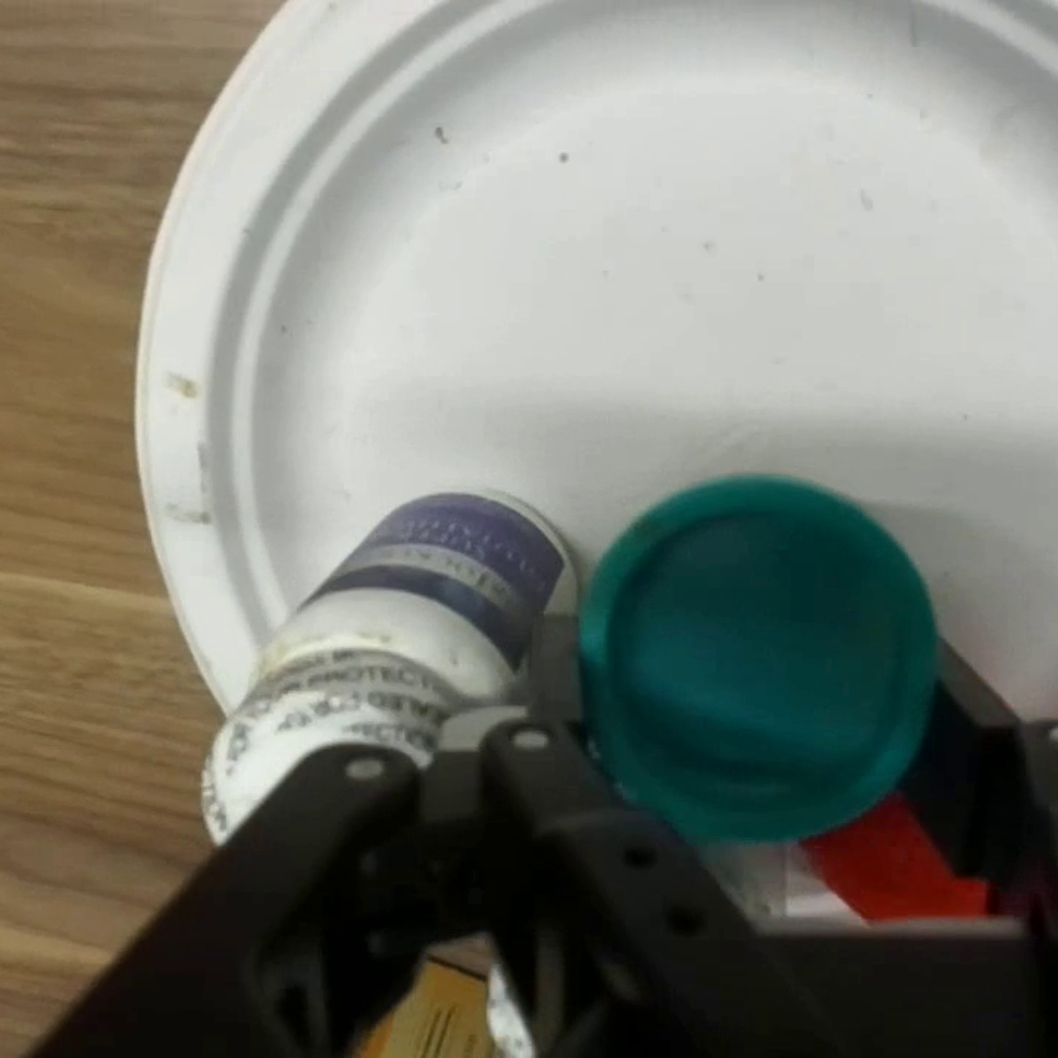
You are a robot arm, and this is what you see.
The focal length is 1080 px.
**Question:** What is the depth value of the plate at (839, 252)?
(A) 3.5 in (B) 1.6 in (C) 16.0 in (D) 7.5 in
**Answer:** D

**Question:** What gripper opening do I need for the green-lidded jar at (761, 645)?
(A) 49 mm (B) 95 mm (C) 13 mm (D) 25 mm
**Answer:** A

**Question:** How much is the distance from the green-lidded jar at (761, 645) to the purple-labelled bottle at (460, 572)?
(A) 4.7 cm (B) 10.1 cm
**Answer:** A

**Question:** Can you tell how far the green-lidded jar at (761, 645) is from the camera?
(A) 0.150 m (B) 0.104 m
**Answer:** A

